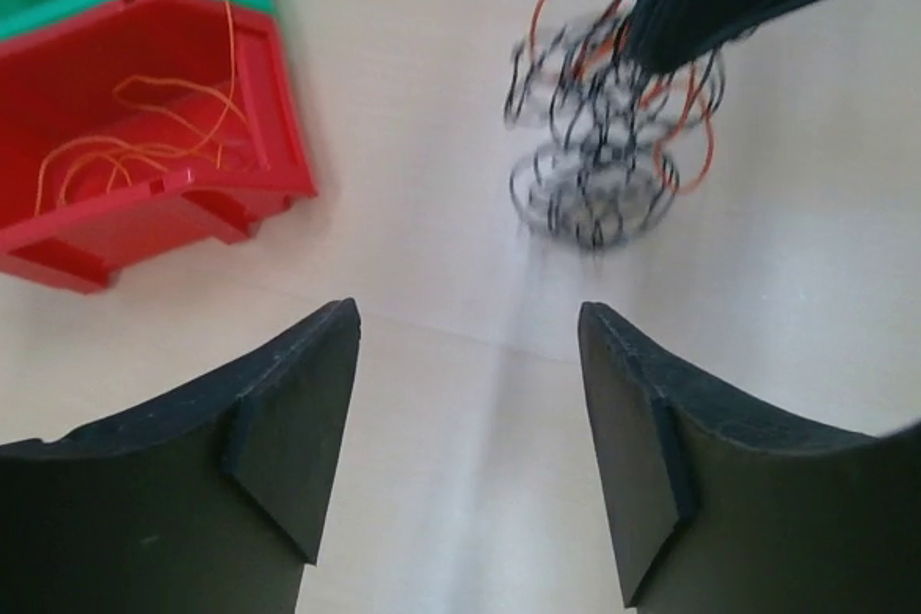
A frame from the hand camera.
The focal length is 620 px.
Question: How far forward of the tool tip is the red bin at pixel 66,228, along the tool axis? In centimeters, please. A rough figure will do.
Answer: Roughly 10 cm.

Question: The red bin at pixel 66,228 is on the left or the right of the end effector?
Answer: It's left for the red bin at pixel 66,228.

